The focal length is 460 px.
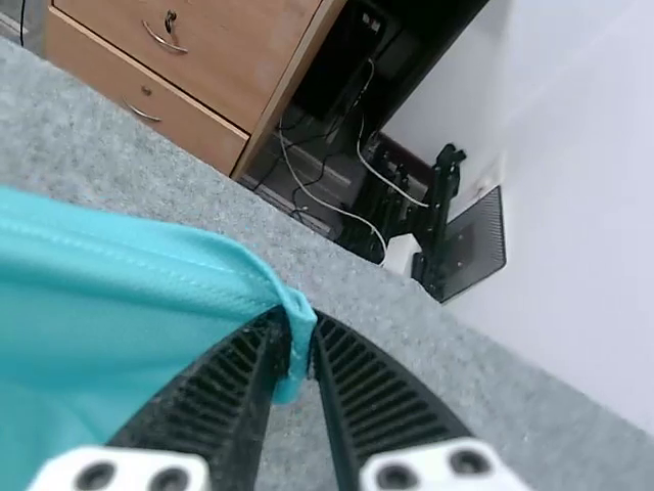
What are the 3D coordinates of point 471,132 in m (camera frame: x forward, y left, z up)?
(1.289, -0.416, 0.295)

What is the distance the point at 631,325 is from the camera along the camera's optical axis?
1.887 feet

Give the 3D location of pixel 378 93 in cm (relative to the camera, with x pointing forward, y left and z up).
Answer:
(126.4, -15.5, 39.5)

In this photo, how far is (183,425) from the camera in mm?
86

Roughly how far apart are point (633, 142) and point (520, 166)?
0.28m

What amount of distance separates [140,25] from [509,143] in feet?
2.72

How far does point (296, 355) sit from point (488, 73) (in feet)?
3.93

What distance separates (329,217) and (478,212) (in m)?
0.38

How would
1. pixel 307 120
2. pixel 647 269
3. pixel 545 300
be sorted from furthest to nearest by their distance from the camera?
1. pixel 307 120
2. pixel 545 300
3. pixel 647 269

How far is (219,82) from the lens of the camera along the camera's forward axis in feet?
3.01

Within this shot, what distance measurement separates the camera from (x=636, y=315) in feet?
1.89

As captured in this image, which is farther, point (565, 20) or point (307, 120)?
point (307, 120)

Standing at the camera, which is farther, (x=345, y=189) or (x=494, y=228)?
(x=345, y=189)

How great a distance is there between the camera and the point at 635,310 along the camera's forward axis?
582 millimetres

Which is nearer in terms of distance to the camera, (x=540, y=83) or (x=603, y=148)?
(x=603, y=148)

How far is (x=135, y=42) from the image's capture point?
90.3 cm

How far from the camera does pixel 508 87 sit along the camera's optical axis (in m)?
1.16

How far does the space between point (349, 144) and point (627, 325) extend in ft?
3.12

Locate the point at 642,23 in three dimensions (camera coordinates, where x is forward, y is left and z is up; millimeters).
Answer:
(816, -568, 382)

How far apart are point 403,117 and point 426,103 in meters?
0.08

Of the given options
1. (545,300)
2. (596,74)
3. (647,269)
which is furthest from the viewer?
(596,74)

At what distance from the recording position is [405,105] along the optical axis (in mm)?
1287

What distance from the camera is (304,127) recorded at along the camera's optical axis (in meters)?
1.36
